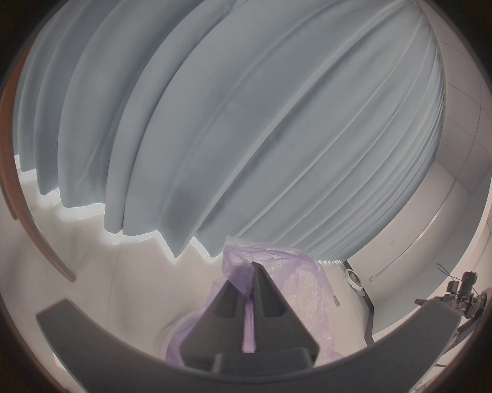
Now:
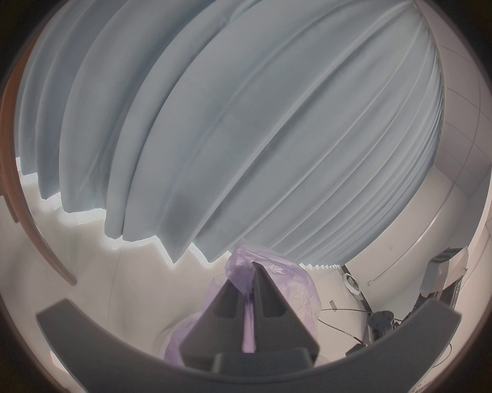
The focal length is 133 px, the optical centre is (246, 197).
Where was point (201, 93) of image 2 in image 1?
[204, 79]
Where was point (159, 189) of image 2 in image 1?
[160, 181]
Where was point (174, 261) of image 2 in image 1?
[176, 256]
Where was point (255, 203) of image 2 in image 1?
[259, 194]
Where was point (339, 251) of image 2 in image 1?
[341, 247]
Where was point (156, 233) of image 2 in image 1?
[157, 227]
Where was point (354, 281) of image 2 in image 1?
[356, 276]
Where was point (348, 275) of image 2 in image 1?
[350, 271]
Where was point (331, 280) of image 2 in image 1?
[334, 275]
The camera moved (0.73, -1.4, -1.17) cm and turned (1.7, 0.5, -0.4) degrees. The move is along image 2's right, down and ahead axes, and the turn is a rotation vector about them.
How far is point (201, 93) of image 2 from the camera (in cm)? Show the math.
In image 1: (204, 79)
Lens distortion: too large to triangulate
Estimated depth ≈ 20.2 cm
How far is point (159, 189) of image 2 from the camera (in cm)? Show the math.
In image 1: (160, 181)
Lens distortion: too large to triangulate
Estimated depth ≈ 31.4 cm
